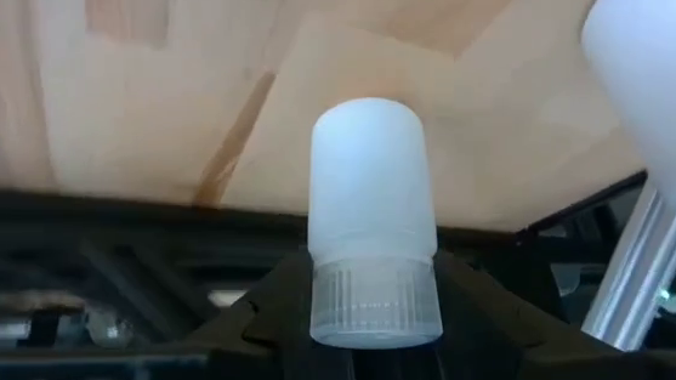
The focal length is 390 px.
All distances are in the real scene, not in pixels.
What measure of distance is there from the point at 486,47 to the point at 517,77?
0.82 inches

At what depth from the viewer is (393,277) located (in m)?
0.09

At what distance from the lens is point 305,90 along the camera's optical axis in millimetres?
120

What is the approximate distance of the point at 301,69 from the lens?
0.11 metres

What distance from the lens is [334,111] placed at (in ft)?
0.40

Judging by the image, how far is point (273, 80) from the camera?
115mm

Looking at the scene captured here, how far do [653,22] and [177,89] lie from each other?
0.12m

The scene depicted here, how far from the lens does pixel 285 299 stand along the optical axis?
0.249 ft

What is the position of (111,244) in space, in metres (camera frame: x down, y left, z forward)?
(0.021, 0.087, 0.150)

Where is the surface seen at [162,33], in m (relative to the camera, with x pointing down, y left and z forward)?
(-0.038, 0.043, 0.096)

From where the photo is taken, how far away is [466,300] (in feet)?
0.26

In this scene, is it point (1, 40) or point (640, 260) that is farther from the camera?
point (640, 260)

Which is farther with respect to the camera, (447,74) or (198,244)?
(198,244)

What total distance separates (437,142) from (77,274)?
148mm

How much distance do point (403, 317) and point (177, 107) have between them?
0.292 ft

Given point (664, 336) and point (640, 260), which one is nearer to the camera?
point (640, 260)

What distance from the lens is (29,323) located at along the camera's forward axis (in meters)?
0.27
